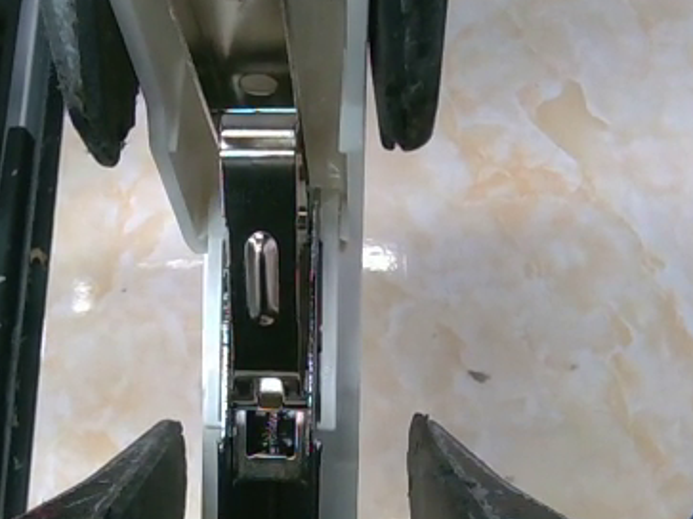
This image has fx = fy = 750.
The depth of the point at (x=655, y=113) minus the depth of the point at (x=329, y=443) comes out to 23.4 cm.
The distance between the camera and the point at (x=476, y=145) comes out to 35.5 cm.
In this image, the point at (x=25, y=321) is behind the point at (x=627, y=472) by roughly 4.3 cm.
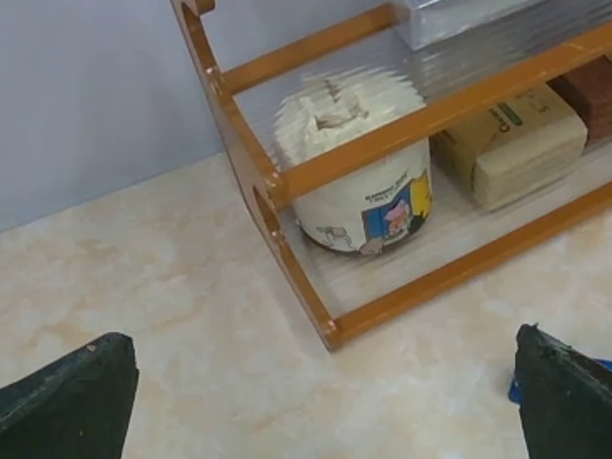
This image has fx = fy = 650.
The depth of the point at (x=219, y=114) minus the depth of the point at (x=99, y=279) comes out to -12.9 cm.
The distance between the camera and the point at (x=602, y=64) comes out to 58.2 cm.
